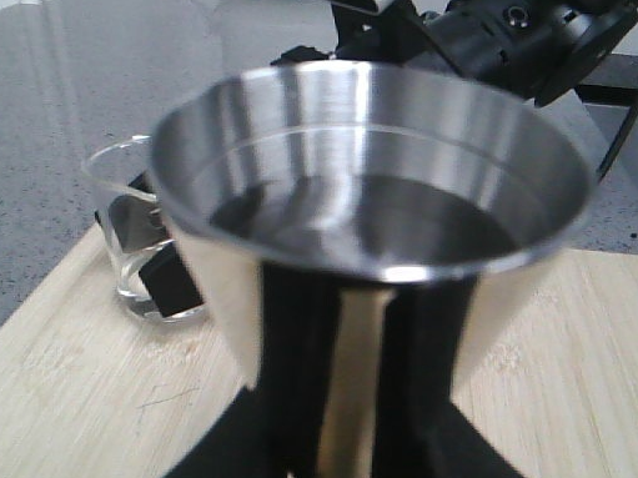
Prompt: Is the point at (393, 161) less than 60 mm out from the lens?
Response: No

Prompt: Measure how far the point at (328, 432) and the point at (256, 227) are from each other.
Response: Roughly 31 mm

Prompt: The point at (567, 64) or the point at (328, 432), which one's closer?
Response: The point at (328, 432)

